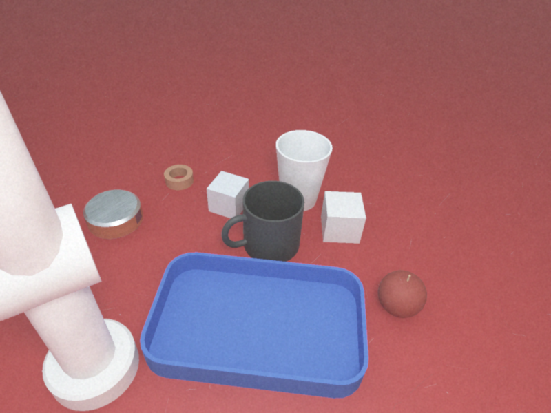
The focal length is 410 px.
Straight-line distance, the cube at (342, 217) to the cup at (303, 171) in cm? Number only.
9
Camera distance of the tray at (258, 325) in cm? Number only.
54
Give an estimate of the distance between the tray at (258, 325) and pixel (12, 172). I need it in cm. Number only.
36
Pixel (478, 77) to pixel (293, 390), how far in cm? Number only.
101
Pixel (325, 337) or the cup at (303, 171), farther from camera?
cup at (303, 171)
